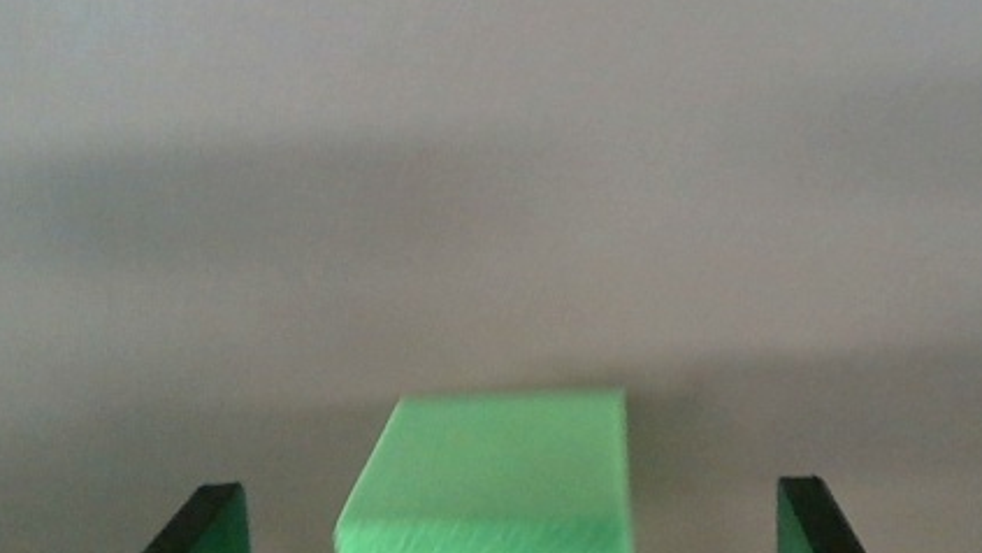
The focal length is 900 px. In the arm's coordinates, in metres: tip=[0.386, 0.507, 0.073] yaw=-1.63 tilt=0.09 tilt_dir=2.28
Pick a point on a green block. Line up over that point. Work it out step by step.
Green block: at (491, 533)
Going straight down, the gripper lands at: (549, 345)
Offset right in the image: about -0.005 m
Offset up in the image: about -0.011 m
Image right, in the arm's axes = (cos(yaw), sin(yaw)) = (cos(-1.63), sin(-1.63)) = (-0.059, -0.998)
Image up, in the arm's axes = (-sin(yaw), cos(yaw)) = (0.998, -0.059)
Move = offset right * image right + offset up * image up = -0.005 * (-0.059, -0.998) + (-0.011) * (0.998, -0.059) = (-0.011, 0.006) m
Target = tip + move = (0.386, 0.507) + (-0.011, 0.006) = (0.375, 0.513) m
Distance to move = sqrt((-0.011)^2 + 0.006^2) = 0.013 m
Already lined up (within 0.02 m)? 0.013 < 0.02, so yes
